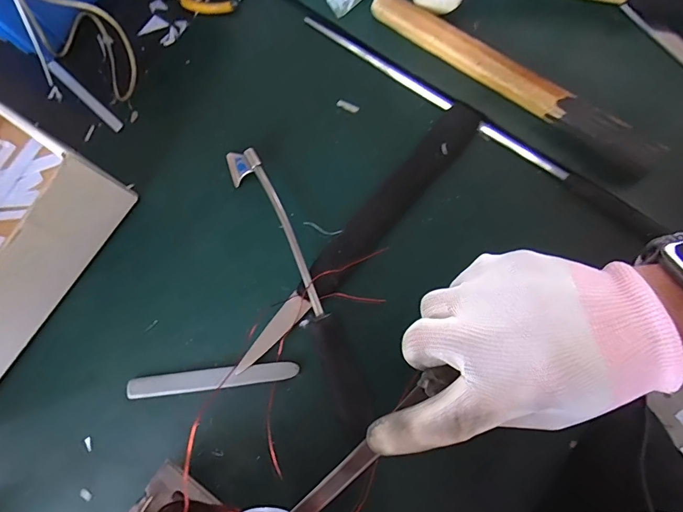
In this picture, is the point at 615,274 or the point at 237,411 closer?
the point at 615,274

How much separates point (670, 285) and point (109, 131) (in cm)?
42.9

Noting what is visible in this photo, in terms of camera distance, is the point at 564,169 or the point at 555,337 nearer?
the point at 555,337

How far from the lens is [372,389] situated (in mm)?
297

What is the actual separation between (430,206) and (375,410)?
0.528ft

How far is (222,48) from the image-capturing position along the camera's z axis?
38.0 cm

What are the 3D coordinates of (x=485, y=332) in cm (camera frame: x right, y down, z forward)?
(6.8, 3.6, 19.5)

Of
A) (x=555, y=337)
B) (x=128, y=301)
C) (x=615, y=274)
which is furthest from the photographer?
(x=128, y=301)

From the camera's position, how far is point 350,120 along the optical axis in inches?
13.98

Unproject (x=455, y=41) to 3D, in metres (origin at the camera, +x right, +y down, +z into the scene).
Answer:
(0.092, -0.174, 0.336)

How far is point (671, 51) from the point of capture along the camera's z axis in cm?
34.0

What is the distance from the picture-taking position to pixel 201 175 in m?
0.358

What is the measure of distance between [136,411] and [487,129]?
1.155ft

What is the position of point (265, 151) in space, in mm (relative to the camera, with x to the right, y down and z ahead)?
(-65, -90, 354)

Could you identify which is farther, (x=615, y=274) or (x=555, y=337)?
(x=615, y=274)

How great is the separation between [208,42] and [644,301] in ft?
1.289

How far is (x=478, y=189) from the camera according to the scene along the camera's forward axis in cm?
33.0

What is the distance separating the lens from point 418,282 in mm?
323

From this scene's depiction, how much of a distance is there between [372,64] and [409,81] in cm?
3.7

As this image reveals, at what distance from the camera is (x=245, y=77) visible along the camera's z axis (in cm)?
36.9

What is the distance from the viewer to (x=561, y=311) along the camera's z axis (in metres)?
0.201

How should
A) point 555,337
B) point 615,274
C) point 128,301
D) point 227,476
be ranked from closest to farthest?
1. point 555,337
2. point 615,274
3. point 227,476
4. point 128,301

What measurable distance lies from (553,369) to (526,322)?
0.023 m
